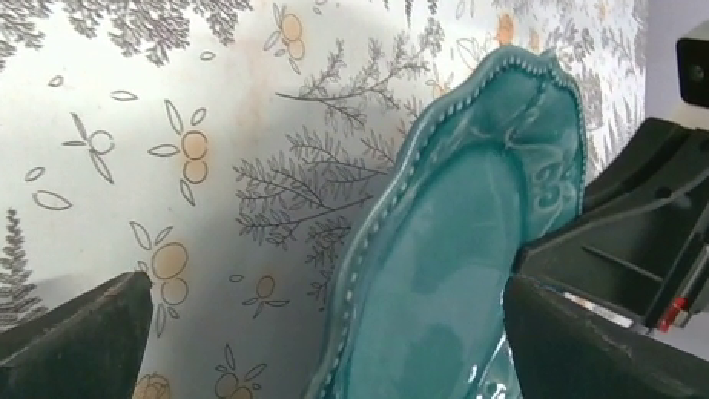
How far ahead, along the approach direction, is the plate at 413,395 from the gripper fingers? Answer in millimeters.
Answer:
22 millimeters
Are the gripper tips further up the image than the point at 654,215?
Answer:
no
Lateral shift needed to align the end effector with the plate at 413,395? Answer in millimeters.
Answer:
right by 35 millimeters
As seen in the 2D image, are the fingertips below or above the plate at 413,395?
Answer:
above
